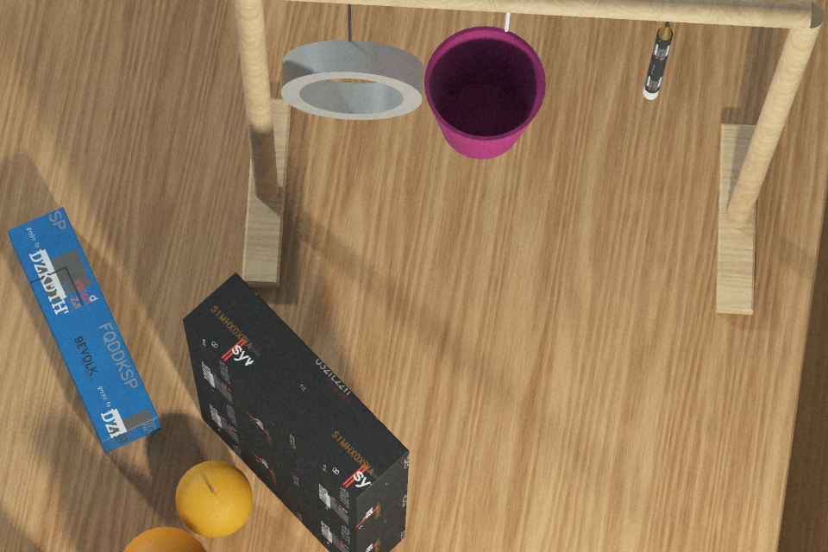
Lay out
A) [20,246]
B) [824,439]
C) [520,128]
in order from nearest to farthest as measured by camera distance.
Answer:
[520,128], [20,246], [824,439]

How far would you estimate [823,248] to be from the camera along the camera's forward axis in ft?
11.98

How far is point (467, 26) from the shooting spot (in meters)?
2.73

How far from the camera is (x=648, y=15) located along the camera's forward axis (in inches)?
87.93

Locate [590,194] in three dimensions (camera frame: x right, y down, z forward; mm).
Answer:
(145, -67, 2692)

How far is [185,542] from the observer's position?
254.5 centimetres

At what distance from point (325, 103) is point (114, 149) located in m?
0.34

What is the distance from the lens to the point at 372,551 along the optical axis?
2.54 metres

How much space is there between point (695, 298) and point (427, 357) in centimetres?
22.4

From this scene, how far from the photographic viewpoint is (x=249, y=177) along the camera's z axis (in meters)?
2.68

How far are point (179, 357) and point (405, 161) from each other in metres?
0.25

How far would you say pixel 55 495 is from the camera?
2614 millimetres

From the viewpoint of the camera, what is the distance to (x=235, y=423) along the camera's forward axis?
251.3cm

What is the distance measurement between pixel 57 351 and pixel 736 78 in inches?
23.76

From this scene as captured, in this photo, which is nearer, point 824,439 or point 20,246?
point 20,246

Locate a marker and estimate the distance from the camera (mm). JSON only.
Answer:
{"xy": [658, 62], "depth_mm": 2328}

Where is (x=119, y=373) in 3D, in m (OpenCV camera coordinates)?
(-0.234, 0.077, 2.603)
